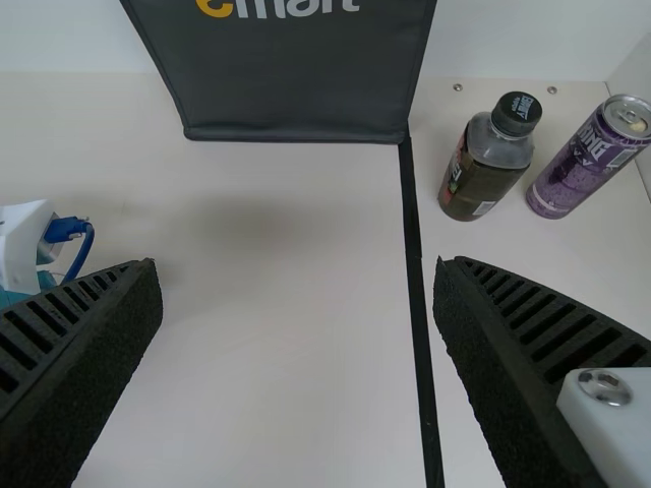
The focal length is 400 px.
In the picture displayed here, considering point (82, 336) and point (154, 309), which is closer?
point (82, 336)

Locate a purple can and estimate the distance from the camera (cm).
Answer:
[590, 157], 39.7 cm

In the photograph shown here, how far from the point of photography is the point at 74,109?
56.3 cm

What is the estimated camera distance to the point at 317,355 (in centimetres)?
42.4

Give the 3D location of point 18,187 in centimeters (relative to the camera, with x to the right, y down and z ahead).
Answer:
(-39.3, -7.2, 50.5)

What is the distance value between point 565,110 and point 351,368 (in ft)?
1.614

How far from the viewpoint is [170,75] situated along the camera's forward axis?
45.6 centimetres

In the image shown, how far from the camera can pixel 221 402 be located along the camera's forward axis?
40.2 cm

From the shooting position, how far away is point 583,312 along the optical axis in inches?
3.19

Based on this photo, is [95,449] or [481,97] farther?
[481,97]

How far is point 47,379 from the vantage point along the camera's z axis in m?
0.068

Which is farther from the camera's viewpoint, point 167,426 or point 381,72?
point 381,72

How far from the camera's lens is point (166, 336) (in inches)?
16.88

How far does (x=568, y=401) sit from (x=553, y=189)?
46.6 cm

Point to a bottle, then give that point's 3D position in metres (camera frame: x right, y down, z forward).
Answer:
(485, 163), at (0.156, -0.079, 0.389)

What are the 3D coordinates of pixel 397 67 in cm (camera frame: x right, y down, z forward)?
(7.8, -19.5, 44.0)

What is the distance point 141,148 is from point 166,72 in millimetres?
125

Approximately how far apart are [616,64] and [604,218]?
261mm

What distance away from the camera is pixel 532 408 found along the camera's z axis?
0.064 metres
